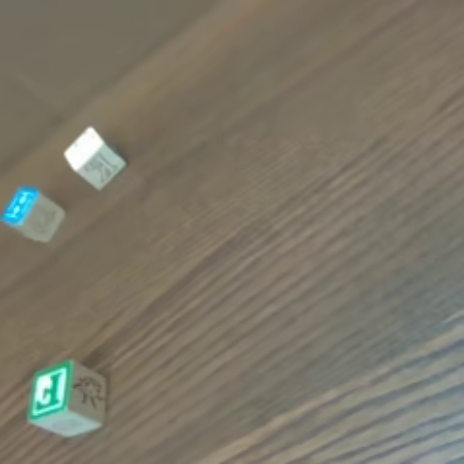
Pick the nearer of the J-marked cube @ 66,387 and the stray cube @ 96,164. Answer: Going with the J-marked cube.
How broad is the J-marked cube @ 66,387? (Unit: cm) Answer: Looks like 4.1 centimetres.
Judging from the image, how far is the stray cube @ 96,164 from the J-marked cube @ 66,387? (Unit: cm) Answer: roughly 18.4 centimetres
